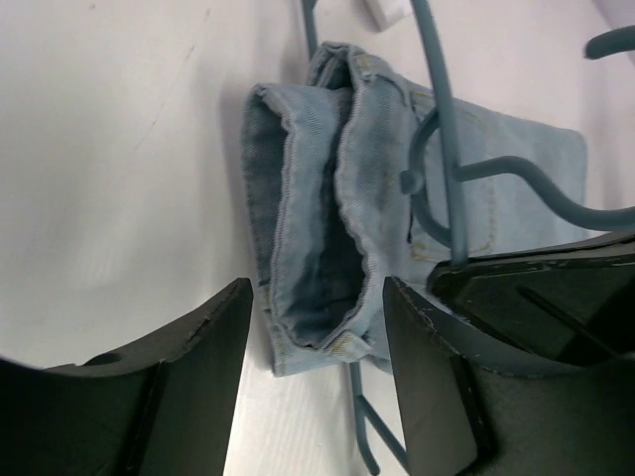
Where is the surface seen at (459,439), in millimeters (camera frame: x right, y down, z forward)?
(25, 37, 69)

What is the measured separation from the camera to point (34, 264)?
0.156 meters

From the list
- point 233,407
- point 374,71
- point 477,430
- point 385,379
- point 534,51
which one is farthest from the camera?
point 534,51

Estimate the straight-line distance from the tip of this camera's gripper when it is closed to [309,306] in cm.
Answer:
5.6

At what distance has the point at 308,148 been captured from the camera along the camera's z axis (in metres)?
0.185

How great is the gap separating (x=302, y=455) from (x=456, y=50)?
348 mm

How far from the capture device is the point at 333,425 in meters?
0.236

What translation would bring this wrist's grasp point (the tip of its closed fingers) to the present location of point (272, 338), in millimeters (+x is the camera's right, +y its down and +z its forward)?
(-24, 37, 55)

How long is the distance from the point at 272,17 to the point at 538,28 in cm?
37.8

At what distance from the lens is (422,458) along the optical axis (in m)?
0.096

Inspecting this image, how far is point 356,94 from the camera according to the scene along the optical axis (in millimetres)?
193

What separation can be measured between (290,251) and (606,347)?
0.457 feet

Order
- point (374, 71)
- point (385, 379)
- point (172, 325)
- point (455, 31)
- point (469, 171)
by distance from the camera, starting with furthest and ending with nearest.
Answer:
point (455, 31)
point (385, 379)
point (374, 71)
point (469, 171)
point (172, 325)

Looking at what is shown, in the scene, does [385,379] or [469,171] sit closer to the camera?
[469,171]

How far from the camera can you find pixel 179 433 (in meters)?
0.075

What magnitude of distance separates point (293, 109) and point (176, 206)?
0.075 meters

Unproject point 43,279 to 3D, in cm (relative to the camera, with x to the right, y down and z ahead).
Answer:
(-11.5, 1.8, 15.8)

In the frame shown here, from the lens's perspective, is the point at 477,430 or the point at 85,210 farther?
the point at 85,210

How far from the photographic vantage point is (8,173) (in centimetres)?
15.3

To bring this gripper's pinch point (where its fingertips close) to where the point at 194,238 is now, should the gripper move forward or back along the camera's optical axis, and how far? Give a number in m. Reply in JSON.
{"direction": "forward", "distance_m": 0.046}

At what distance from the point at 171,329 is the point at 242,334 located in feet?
0.138

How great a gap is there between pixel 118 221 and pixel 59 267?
0.100 feet

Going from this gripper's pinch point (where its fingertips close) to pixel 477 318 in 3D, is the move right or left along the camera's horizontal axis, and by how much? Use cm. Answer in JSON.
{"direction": "right", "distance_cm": 7.0}

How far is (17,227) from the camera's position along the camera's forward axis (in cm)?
15.4

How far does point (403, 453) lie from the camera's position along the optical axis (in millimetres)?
255

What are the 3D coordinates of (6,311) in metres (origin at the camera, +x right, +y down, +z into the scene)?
(-0.124, 0.030, 0.150)
